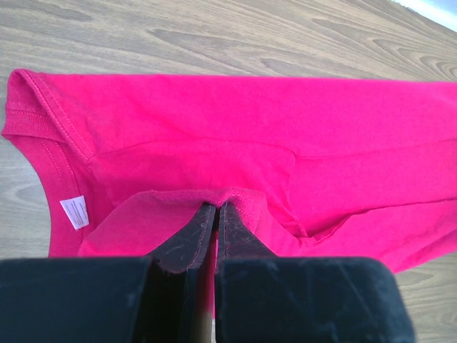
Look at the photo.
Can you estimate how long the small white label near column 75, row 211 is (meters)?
0.027
